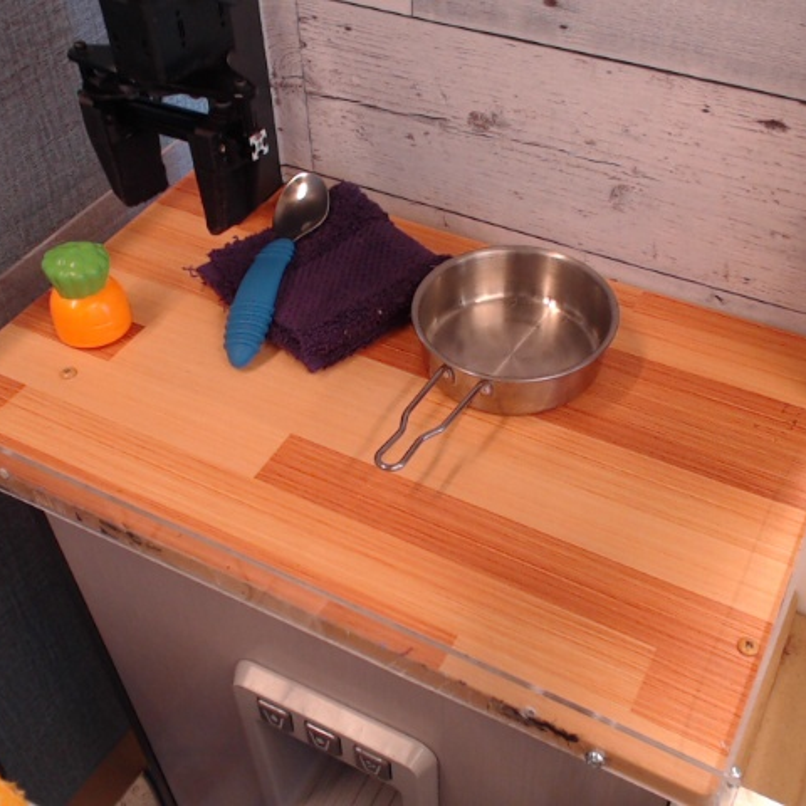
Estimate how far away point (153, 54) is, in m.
0.406
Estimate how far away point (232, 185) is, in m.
0.442
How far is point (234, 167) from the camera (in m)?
0.426
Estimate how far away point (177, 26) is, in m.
0.410
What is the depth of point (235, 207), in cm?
44.8
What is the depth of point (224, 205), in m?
0.433
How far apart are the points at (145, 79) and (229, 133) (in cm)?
4.1
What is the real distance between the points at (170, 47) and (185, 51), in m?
0.008
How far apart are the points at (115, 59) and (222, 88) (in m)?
0.051
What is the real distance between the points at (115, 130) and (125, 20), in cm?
6.0
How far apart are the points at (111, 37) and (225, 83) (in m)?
0.051
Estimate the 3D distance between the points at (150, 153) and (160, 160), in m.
0.007
